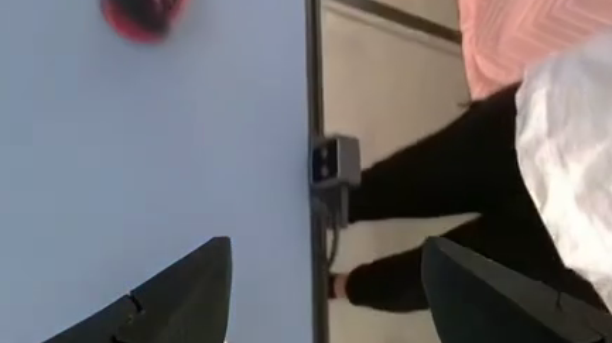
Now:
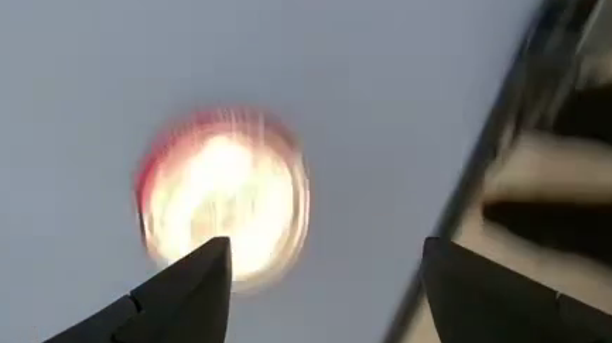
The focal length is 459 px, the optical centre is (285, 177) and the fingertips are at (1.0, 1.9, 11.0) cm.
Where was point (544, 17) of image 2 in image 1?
[314, 156]
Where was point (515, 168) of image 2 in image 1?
[342, 256]
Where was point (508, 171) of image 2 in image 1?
[339, 259]
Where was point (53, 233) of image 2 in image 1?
out of view
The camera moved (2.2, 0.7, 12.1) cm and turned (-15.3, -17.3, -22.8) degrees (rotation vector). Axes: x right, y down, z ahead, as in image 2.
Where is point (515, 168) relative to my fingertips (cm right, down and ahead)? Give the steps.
In image 1: (342, 256)
Lens distortion: small
Corrected for the turn = (342, 256) rotated by (15.3, 17.3, 22.8) degrees = (474, 182)
Disparity in x = 474 - 515 = -41 px
Pixels from centre = 474 - 285 = 189 px
Depth = (focal length · move right - pixels from centre · move ahead) / disparity = (459 · 2.2 - 189 · 12.1) / (-41) = (1009.8 - 2286.9) / (-41) = -1277.1 / (-41) = 31.1 cm
Right of the camera = (x - centre x) · depth / focal length = (515 - 285) · 31.1 / 459 = 15.6 cm
Down from the camera = (y - centre y) · depth / focal length = (168 - 177) · 31.1 / 459 = -0.6 cm
Offset = (right, down, depth) - fingertips = (15.6, -0.6, 31.1) - (1.0, 1.9, 11.0) = (14.6, -2.5, 20.1) cm
Between the fingers? no
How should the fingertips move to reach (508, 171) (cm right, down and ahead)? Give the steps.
In image 1: (339, 259)
Lens distortion: small
Corrected for the turn = (339, 259) rotated by (15.3, 17.3, 22.8) degrees = (469, 183)
Disparity in x = 469 - 508 = -39 px
Pixels from centre = 469 - 285 = 184 px
Depth = (focal length · move right - pixels from centre · move ahead) / disparity = (459 · 2.2 - 184 · 12.1) / (-39) = (1009.8 - 2226.4) / (-39) = -1216.6 / (-39) = 31.2 cm
Right of the camera = (x - centre x) · depth / focal length = (508 - 285) · 31.2 / 459 = 15.2 cm
Down from the camera = (y - centre y) · depth / focal length = (171 - 177) · 31.2 / 459 = -0.4 cm
Offset = (right, down, depth) - fingertips = (15.2, -0.4, 31.2) - (1.0, 1.9, 11.0) = (14.2, -2.3, 20.2) cm
Between the fingers? no
